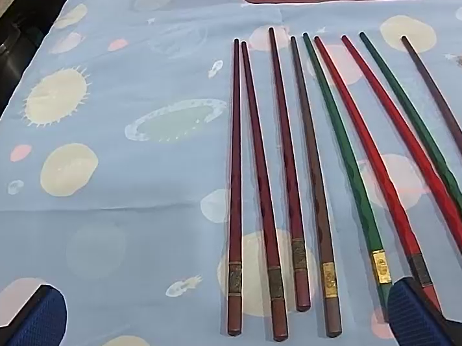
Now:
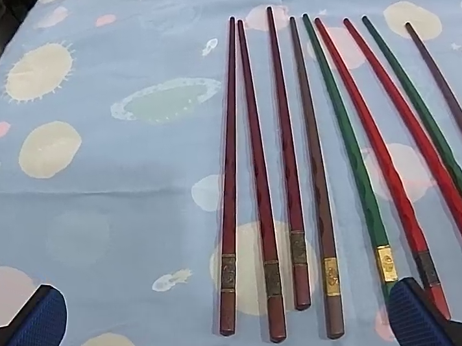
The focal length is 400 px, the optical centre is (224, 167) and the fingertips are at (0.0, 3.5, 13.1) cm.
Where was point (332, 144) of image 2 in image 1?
[330, 156]
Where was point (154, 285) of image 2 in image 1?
[167, 291]
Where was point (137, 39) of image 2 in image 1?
[148, 63]
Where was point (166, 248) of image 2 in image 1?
[176, 257]
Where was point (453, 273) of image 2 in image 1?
[445, 274]
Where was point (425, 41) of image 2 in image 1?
[420, 53]
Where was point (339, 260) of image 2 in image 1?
[336, 265]
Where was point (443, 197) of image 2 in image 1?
[436, 203]
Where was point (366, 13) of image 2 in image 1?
[364, 29]
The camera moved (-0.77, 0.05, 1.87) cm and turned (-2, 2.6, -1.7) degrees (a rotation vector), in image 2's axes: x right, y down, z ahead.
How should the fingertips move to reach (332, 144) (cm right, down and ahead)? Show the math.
In image 1: (330, 156)
Lens distortion: small
Without the rotation = (330, 156) rotated by (2, -2.6, 1.7) degrees = (311, 145)
Disparity in x = 311 - 332 = -21 px
Pixels from centre = 311 - 224 = 87 px
Depth = (focal length * move right - pixels from centre * move ahead) / disparity = (400 * (-0.77) - 87 * 1.87) / (-21) = (-308 - 162.69) / (-21) = -470.69 / (-21) = 22.4 cm
Right of the camera: about 6.2 cm
Down from the camera: about -1.3 cm
From the fingertips = (right, down, depth) - fingertips = (6.2, -1.3, 22.4) - (0.0, 3.5, 13.1) = (6.2, -4.8, 9.3) cm
Would closing now pinch that exact spot? no
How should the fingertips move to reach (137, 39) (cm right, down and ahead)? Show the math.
In image 1: (148, 63)
Lens distortion: small
Without the rotation = (148, 63) rotated by (2, -2.6, 1.7) degrees = (132, 44)
Disparity in x = 132 - 137 = -5 px, too small to triangulate
Depth: about 30.8 cm
Right of the camera: about -7.0 cm
Down from the camera: about -10.4 cm
From the fingertips = (right, down, depth) - fingertips = (-7.0, -10.4, 30.8) - (0.0, 3.5, 13.1) = (-7.0, -13.9, 17.7) cm
Would closing now pinch that exact spot? no
